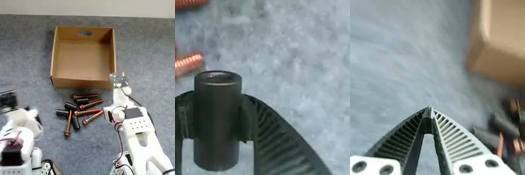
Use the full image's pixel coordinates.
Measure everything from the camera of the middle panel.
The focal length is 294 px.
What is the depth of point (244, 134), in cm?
11.1
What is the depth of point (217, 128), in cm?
11.2
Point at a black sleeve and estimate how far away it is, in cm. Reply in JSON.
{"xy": [217, 127], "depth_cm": 11.2}
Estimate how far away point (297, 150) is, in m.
0.093
